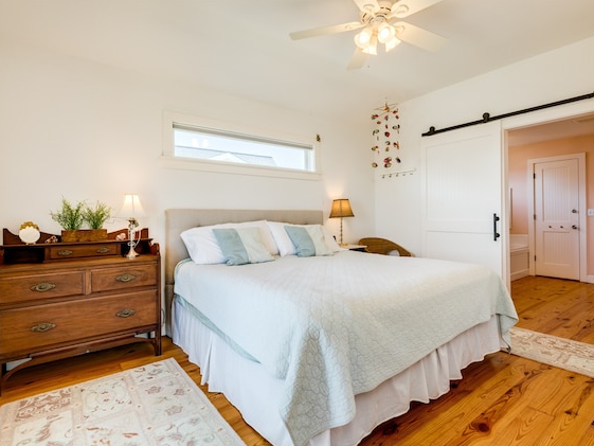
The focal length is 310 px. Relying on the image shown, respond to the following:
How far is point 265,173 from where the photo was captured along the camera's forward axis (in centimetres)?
366

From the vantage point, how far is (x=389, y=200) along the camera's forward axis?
4.58 m

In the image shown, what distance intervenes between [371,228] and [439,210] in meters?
1.07

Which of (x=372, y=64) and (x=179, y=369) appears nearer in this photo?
(x=179, y=369)

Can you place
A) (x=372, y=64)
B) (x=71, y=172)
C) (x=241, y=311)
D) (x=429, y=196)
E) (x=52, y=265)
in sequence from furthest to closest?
(x=429, y=196), (x=372, y=64), (x=71, y=172), (x=52, y=265), (x=241, y=311)

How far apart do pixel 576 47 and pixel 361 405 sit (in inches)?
145

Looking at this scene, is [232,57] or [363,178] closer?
[232,57]

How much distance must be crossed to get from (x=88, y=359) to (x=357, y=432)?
2.19 metres

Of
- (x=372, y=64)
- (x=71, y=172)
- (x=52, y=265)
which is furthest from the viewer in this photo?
(x=372, y=64)

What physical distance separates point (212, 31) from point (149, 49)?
1.90 feet

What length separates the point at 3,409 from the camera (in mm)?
1832

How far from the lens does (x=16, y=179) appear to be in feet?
7.92

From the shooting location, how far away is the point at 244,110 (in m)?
3.53

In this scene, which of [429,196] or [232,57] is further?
[429,196]

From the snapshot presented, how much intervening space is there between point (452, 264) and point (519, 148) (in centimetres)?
508

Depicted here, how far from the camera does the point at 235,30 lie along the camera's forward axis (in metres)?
2.54

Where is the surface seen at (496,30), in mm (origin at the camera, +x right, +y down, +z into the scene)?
(1706, -1651, 2647)

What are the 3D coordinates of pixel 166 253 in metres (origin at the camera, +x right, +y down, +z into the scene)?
(-1.22, 0.29, 2.94)

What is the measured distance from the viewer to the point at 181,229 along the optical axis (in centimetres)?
301

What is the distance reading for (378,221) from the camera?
187 inches

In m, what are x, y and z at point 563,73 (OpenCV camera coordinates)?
(2.57, -1.44, 2.96)

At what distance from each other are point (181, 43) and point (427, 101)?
302 cm

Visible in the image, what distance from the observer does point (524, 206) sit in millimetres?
5823
